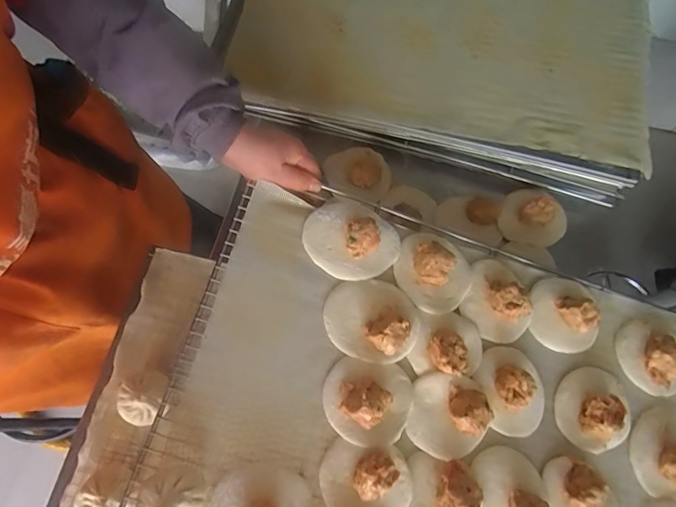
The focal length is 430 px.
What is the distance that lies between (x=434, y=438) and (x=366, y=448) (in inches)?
2.86

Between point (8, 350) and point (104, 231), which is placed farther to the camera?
point (104, 231)

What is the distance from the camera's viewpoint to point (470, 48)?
610mm

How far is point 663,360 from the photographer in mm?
482

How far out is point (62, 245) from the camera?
1.435ft

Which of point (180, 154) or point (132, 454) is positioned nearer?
point (132, 454)

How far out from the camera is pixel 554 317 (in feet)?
1.591

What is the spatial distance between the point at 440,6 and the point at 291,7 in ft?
0.946

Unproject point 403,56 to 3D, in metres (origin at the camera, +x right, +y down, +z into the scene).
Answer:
(0.102, -0.306, 0.662)

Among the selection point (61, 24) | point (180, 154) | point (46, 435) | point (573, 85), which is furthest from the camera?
point (180, 154)

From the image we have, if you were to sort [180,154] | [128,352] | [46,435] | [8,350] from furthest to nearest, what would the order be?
[180,154] → [46,435] → [128,352] → [8,350]

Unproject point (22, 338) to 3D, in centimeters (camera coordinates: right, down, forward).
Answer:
(-31.5, 8.5, 42.5)

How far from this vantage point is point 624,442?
473 mm

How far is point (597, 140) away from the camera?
563mm

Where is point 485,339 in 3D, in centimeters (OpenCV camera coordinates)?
(16.5, 9.6, 47.7)

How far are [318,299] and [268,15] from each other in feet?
2.038

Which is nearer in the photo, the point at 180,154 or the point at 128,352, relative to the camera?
the point at 128,352

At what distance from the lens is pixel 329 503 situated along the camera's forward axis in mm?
402

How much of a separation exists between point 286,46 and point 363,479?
2.419 feet

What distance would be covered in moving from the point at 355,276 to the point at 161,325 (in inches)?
9.33

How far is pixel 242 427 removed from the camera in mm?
416

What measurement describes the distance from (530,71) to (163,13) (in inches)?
18.65

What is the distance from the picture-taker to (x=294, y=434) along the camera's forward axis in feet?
1.376
